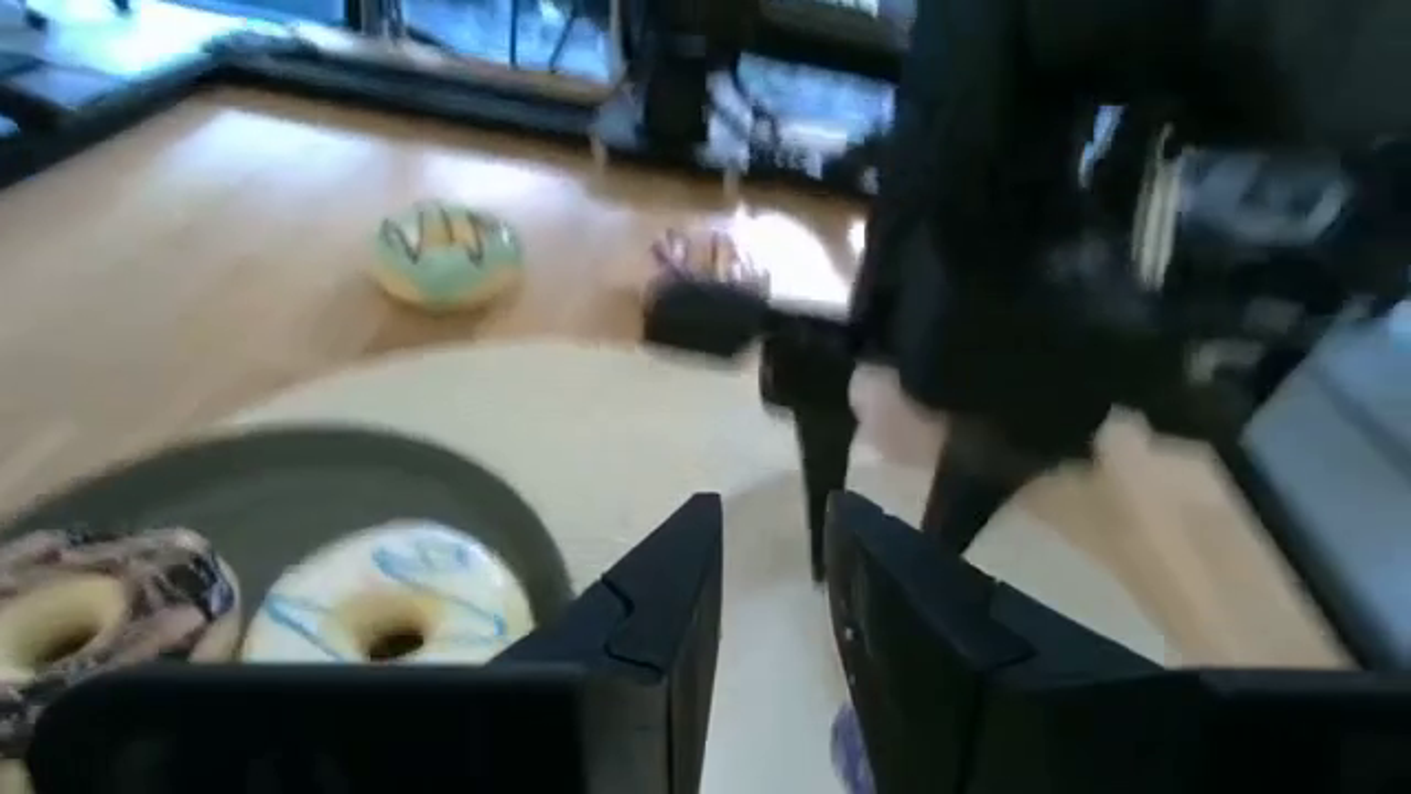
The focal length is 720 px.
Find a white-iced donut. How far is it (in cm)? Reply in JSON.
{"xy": [404, 596], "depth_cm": 22.8}
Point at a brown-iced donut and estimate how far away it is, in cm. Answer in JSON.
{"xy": [115, 598], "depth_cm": 21.1}
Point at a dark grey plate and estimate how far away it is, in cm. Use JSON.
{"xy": [272, 488], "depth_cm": 27.4}
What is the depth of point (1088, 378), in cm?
16.1
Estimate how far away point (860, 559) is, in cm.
8.6
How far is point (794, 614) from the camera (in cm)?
27.8
